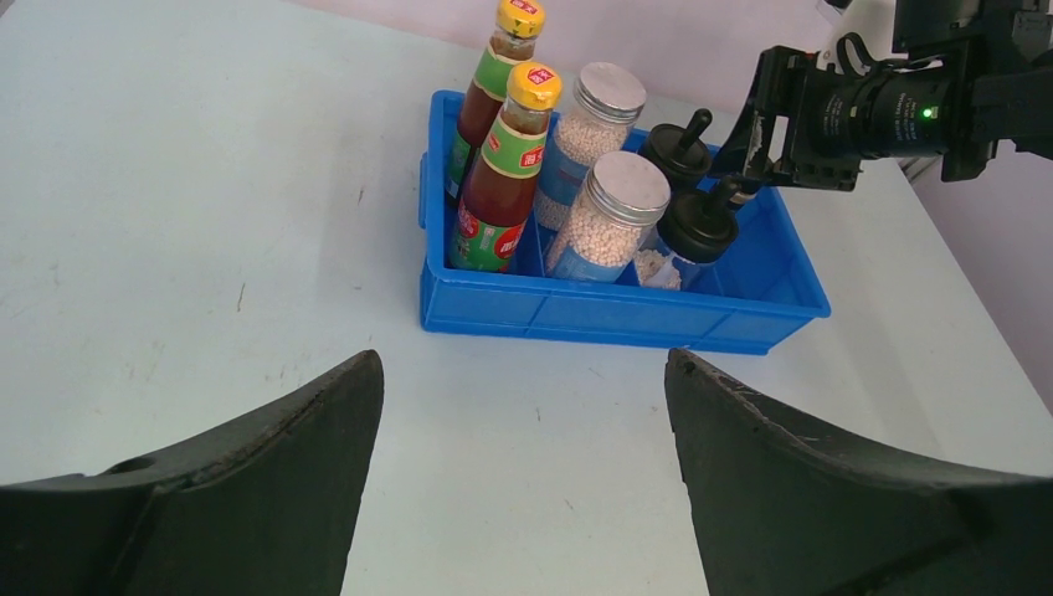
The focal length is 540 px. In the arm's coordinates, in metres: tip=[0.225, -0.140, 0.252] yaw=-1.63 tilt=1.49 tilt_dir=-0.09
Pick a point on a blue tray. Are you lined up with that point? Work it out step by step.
Blue tray: pixel (729, 325)
Going straight down, the gripper lands at: (411, 533)
Gap right in the image ≈ 0.245 m
Gap up in the image ≈ 0.171 m
Image right, in the arm's axes = (cos(yaw), sin(yaw)) = (cos(-1.63), sin(-1.63)) = (-0.059, -0.998)
Image up, in the arm's axes = (-sin(yaw), cos(yaw)) = (0.998, -0.059)
Move = gap right × image right + gap up × image up = 0.245 × (-0.059, -0.998) + 0.171 × (0.998, -0.059) = (0.156, -0.255) m
Goal = tip + move = (0.225, -0.140) + (0.156, -0.255) = (0.381, -0.395) m
Length of the move = √(0.156² + (-0.255)²) = 0.299 m
Lined up (within 0.02 m)? 0.299 ≥ 0.02, so no
